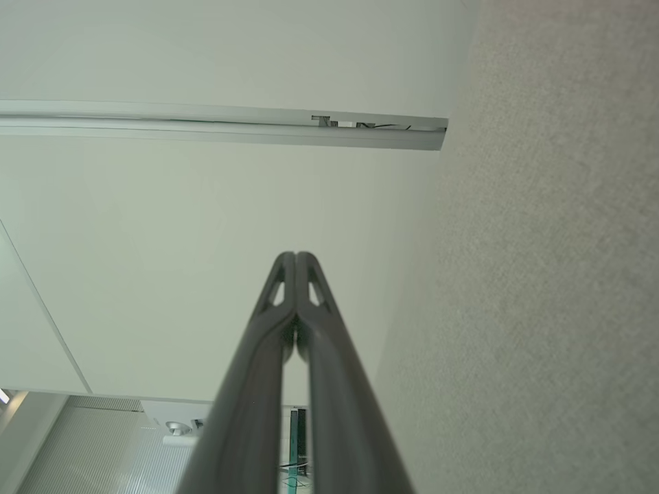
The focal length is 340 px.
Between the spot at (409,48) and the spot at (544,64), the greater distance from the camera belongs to the spot at (409,48).
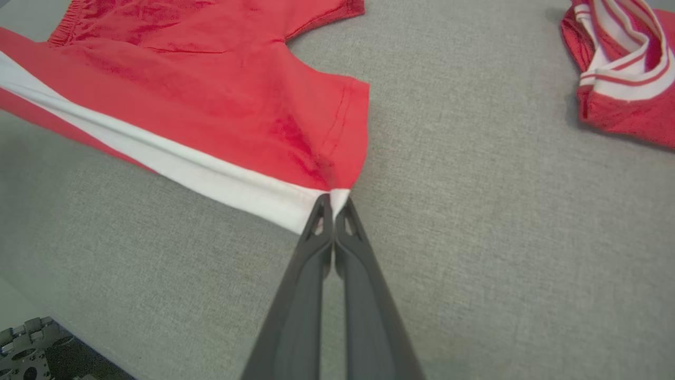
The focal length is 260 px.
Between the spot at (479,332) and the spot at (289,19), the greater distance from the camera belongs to the spot at (289,19).
